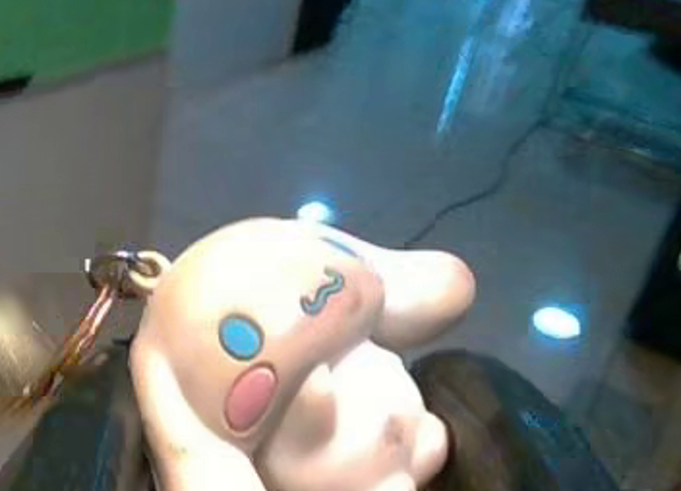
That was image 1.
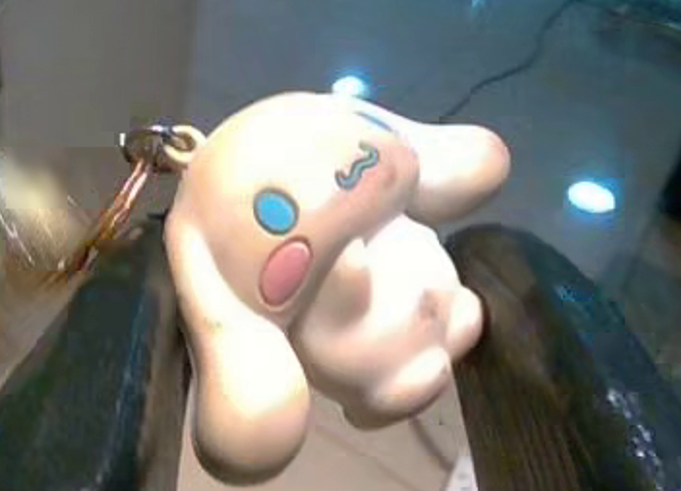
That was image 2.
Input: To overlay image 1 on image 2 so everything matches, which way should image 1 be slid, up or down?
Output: up
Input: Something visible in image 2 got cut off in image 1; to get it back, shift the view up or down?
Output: down
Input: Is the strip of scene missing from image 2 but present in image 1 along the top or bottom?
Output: top
